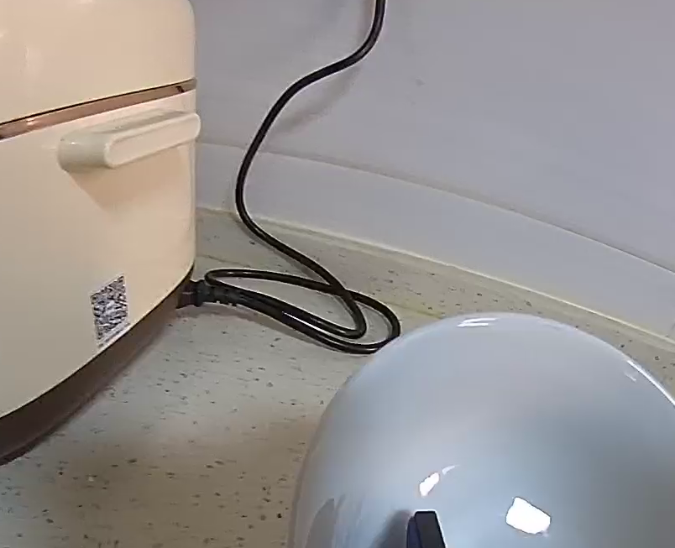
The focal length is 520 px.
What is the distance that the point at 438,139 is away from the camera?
1.097 ft

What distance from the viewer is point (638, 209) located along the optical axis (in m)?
0.305

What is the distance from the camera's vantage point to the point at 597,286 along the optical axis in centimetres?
33.5

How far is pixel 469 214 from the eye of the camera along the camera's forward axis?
347 millimetres

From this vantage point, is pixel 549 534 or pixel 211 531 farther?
pixel 211 531

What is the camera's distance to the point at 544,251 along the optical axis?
33.9 centimetres

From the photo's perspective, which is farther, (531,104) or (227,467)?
(531,104)

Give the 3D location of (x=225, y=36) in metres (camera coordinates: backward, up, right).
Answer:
(-0.346, 0.176, -0.081)

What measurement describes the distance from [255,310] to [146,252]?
0.127 metres

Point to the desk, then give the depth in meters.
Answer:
(140,485), 0.209 meters

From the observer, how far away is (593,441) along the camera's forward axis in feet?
0.426

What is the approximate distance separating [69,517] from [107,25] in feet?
0.664

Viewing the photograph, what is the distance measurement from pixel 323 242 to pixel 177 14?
20.5 cm

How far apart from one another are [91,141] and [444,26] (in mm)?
231

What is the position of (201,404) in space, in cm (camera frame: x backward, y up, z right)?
(-26.4, -6.7, -7.3)

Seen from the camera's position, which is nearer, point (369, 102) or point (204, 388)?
point (204, 388)

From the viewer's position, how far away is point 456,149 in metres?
0.334

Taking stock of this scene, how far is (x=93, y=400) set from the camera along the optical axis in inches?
9.81
